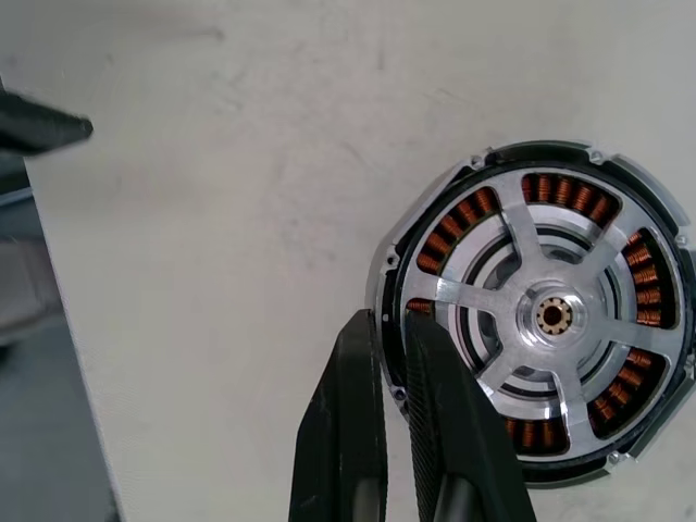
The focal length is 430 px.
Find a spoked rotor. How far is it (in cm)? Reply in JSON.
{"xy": [556, 318], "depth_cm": 9.5}
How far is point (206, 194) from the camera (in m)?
0.180
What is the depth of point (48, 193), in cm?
17.1
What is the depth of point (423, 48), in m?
0.208
